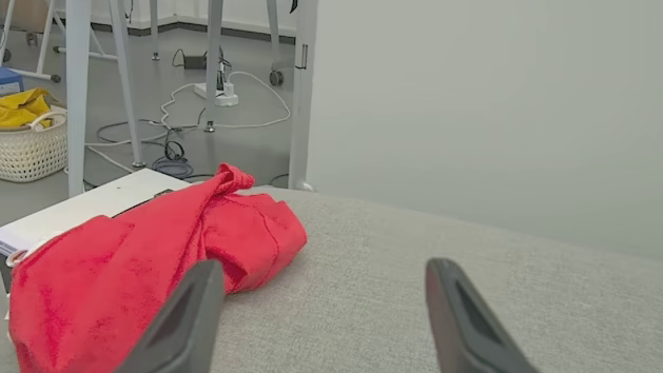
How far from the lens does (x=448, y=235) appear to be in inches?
18.72

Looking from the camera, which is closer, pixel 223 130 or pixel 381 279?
pixel 381 279

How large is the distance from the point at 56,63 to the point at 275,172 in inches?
51.37

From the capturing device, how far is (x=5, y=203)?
3.990 feet

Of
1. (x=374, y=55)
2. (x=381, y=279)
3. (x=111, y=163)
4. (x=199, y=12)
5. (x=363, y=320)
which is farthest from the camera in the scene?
(x=199, y=12)

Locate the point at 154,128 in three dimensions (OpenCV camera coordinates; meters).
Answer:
(-0.589, -0.194, 1.712)

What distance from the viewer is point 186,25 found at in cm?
309.2

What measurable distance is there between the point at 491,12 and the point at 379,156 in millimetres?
236

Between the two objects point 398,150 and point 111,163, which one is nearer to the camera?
point 398,150

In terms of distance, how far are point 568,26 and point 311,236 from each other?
0.41m

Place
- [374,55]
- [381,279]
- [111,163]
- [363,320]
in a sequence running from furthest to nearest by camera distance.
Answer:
[111,163], [374,55], [381,279], [363,320]

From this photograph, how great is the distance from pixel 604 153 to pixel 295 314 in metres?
0.50

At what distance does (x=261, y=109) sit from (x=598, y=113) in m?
1.47

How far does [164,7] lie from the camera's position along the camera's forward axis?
3.02m

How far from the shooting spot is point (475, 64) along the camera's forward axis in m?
0.68

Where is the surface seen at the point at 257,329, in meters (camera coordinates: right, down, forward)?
(-0.049, 0.095, 0.333)

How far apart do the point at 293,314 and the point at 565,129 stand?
47.8 cm

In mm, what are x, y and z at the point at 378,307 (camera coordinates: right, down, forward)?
(34, 86, 361)

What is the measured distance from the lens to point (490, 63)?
671 mm

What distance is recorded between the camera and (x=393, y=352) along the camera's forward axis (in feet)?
1.05

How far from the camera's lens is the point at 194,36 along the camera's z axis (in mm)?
2921

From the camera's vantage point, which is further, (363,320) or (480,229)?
(480,229)

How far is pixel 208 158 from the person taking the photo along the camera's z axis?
1.53 m
